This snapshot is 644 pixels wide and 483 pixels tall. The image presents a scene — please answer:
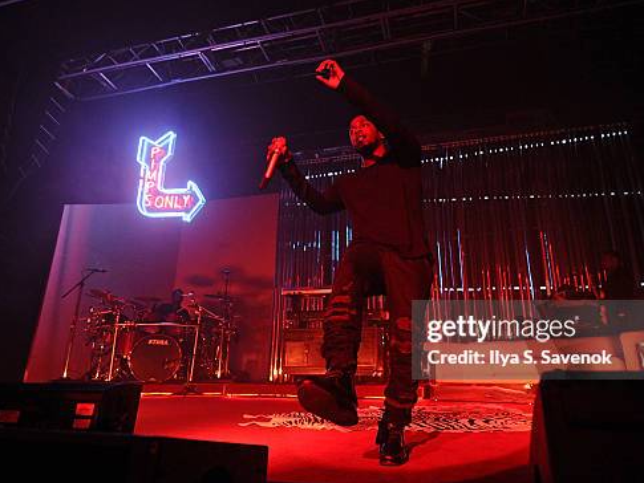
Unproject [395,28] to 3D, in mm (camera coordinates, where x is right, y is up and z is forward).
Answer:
(1058, 3070, 6096)

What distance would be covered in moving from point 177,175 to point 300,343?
5.08m

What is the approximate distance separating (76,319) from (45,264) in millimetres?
914

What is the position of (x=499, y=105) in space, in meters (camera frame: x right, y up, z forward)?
(3.06, 2.33, 7.16)

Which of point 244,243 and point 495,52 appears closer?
point 495,52

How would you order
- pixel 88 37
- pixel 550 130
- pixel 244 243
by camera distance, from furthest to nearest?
pixel 244 243 → pixel 550 130 → pixel 88 37

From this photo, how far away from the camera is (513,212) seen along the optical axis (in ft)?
24.4

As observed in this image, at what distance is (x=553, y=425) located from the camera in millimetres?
855

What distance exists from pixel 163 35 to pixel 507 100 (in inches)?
216

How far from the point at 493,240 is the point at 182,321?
5445 mm

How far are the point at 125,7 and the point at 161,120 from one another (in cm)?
272

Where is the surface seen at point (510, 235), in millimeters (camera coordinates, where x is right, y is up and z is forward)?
(3343, 104, 7343)

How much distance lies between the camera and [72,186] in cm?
753

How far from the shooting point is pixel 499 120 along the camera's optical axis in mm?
7480

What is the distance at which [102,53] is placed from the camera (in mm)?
6488

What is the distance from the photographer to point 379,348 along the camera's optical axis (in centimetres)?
592

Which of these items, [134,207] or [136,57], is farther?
[134,207]

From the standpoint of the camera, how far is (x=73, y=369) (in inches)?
284

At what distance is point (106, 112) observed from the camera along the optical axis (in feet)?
25.5

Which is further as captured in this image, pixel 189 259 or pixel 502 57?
pixel 189 259

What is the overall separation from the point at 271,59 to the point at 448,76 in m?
2.79

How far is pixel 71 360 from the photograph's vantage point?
728 cm

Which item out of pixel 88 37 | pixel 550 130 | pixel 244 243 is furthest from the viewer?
pixel 244 243
